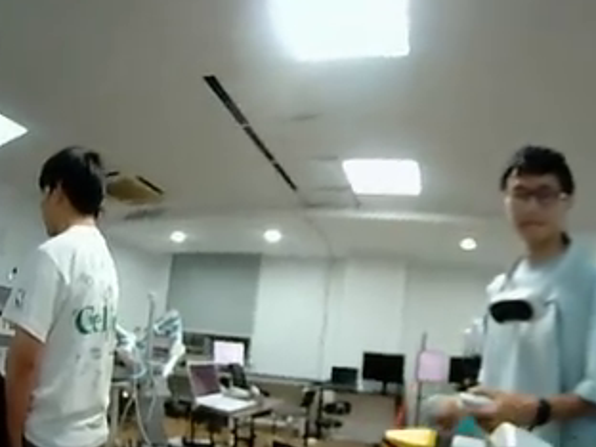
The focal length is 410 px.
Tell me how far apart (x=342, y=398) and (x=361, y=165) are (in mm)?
2837

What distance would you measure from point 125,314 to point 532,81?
533.0cm

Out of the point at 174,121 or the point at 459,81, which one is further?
the point at 174,121

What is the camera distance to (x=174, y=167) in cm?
351.6

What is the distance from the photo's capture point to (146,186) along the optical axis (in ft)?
12.780

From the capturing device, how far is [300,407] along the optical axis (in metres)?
3.243

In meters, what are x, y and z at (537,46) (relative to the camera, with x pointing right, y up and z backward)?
(1.096, 0.963, -1.638)

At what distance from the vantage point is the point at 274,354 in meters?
5.174

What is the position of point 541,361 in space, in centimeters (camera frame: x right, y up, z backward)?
(52.4, -28.6, -72.3)

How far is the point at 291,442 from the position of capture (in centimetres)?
413.7

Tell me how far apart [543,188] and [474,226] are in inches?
126.60

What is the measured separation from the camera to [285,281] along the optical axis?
5.438 meters

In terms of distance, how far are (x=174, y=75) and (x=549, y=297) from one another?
2.304 metres

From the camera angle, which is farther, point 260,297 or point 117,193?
point 260,297

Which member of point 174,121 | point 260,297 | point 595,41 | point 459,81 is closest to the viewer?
point 595,41

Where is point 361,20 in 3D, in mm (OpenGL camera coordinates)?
(232, 947, -1683)

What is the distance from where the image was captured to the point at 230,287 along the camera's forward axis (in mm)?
5677

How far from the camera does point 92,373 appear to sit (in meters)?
1.000

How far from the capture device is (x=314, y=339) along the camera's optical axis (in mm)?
5064

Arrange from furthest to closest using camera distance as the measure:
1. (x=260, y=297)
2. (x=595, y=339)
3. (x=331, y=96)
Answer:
(x=260, y=297) > (x=331, y=96) > (x=595, y=339)

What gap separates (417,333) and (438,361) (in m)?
0.537

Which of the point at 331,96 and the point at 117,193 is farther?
the point at 117,193

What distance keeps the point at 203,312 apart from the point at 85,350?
4.891 m
